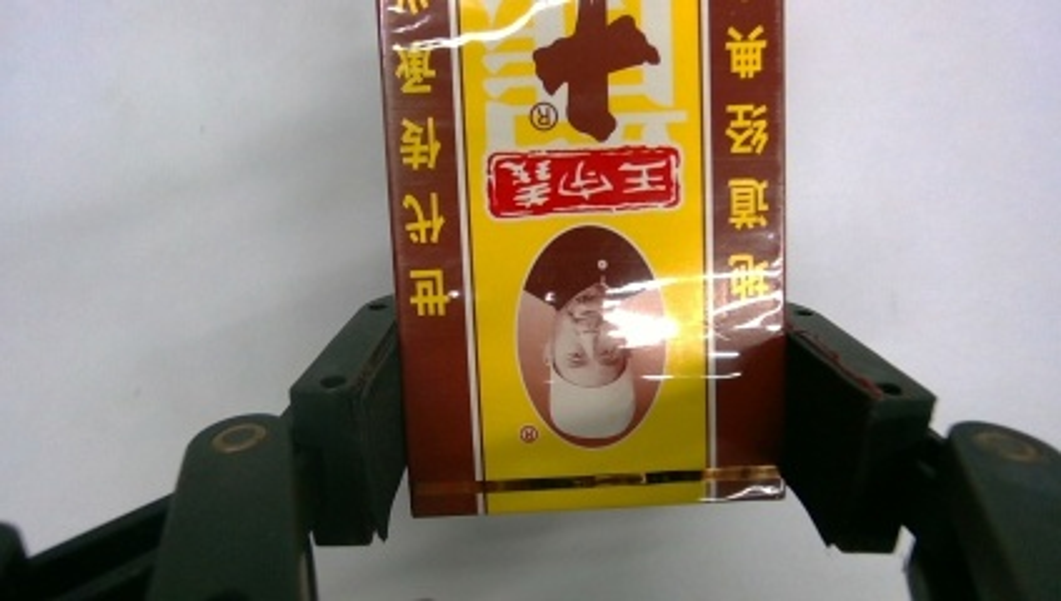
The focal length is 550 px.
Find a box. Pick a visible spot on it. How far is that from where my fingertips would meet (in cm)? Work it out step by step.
Where the fingertips would meet: at (577, 336), depth ≈ 11.4 cm
Box: at (589, 251), depth ≈ 7.8 cm
Ahead = object depth − fingertip depth = 7.8 − 11.4 = -3.6 cm
Right of the fingertips ≈ -0.1 cm
Down from the fingertips ≈ -1.5 cm
Straight-line distance = √(ahead² + right² + down²) = √((-3.6)² + (-0.1)² + (-1.5)²) = 3.9 cm
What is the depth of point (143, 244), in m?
0.131
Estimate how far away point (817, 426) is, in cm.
7.4
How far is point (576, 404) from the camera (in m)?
0.081
